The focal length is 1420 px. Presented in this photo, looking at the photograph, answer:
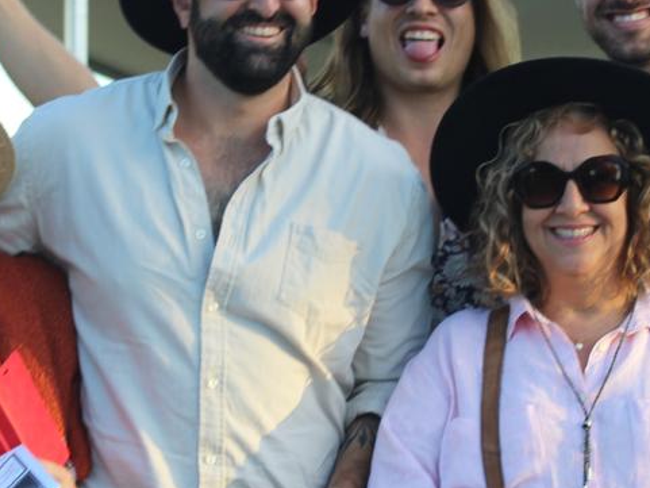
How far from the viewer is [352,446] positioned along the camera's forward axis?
2.73 meters

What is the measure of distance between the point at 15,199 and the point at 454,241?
2.95 ft

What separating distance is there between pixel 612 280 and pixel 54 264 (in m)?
1.08

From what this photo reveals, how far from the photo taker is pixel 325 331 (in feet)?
8.85

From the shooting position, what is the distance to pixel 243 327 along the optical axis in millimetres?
2633

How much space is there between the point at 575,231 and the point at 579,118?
0.23m

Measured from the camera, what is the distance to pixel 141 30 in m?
3.22

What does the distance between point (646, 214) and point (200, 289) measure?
0.83m

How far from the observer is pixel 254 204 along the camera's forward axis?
8.75 ft

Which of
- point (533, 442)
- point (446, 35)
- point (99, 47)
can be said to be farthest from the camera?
point (99, 47)

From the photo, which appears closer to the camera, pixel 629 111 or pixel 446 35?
pixel 629 111

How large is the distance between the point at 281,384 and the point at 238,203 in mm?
348

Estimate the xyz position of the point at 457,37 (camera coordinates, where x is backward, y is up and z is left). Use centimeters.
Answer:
(-343, 50, -32)

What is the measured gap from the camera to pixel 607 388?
8.09ft

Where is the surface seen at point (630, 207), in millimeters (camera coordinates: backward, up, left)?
(-2590, 67, -558)

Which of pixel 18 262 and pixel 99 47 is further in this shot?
pixel 99 47

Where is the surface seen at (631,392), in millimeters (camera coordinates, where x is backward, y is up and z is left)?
(-2452, -255, -527)

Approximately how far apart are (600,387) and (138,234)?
89cm

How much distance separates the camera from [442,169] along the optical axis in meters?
2.85

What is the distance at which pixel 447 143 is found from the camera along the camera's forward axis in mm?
2805

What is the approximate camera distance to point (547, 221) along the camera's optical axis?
8.45ft

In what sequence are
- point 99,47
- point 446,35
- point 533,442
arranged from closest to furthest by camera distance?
point 533,442, point 446,35, point 99,47

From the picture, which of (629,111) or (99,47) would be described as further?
(99,47)
